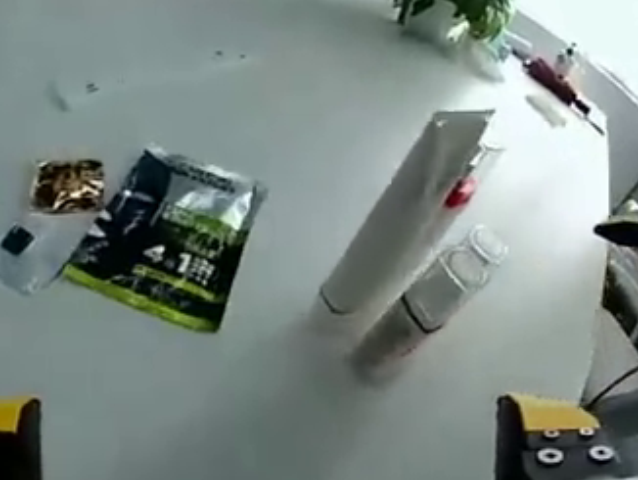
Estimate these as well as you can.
[request] Does the tall white tube fail to be farther from the lens than the gold packet located at (67, 185)? Return JSON.
[reply] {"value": "yes"}
[request] From which side should air be blown at the green-and-black sachet located at (165, 236) to move it toward the photo's middle, left or right? Return JSON.
[reply] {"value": "left"}
[request] After a left-right flip of the image, is the green-and-black sachet located at (165, 236) to the left or right of the tall white tube? Return JSON.
[reply] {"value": "right"}
[request] From the camera's view, a person staring at the gold packet located at (67, 185) hears 'look at the tall white tube'. Which way do they turn, left or right? Return JSON.
[reply] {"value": "right"}
[request] A rope from the camera is just long enough to reach the green-and-black sachet located at (165, 236). Would it reach the tall white tube too? Return JSON.
[reply] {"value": "yes"}
